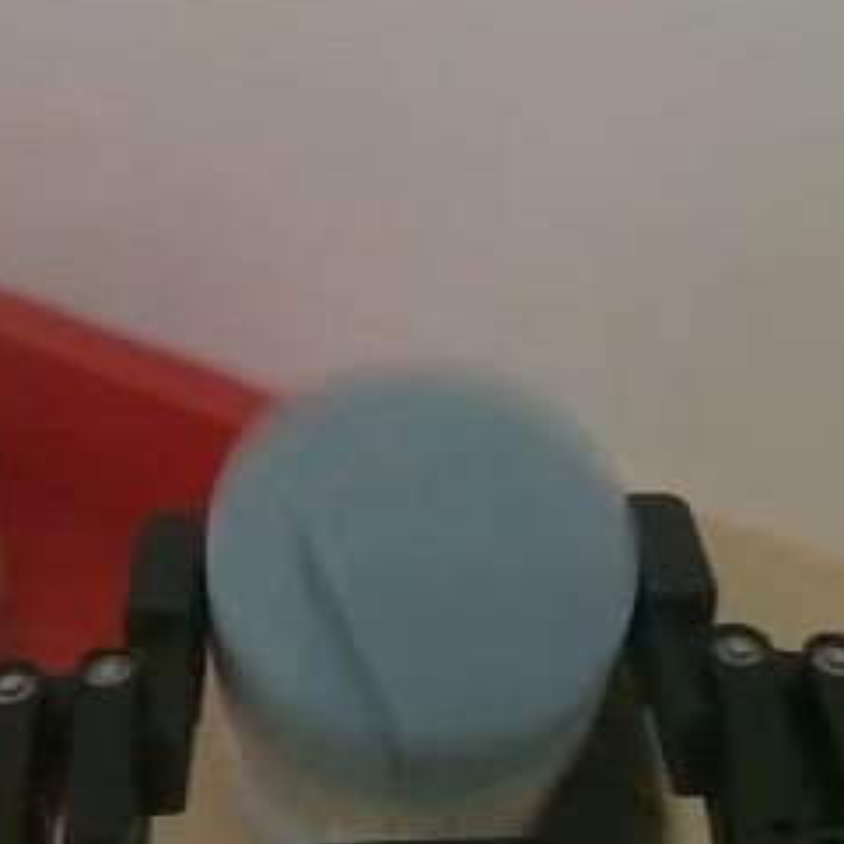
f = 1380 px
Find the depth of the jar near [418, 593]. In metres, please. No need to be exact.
0.16
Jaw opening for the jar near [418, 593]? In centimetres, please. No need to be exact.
5
